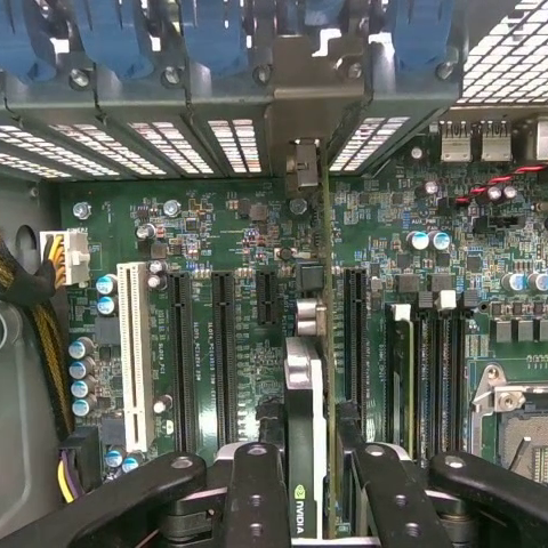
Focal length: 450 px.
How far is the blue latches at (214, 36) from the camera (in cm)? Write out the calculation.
True span ~ 1.2 cm
Edges: (184, 40), (246, 33)
Span in pixels = sqrt((246 - 184)**2 + (40 - 33)**2) = 62 px
Distance = focal length * true span / span in pixels = 450 * 1.2 / 62 = 8.7 cm
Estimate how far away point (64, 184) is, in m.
0.207
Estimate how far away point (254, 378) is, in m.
0.215
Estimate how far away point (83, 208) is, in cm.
20.7
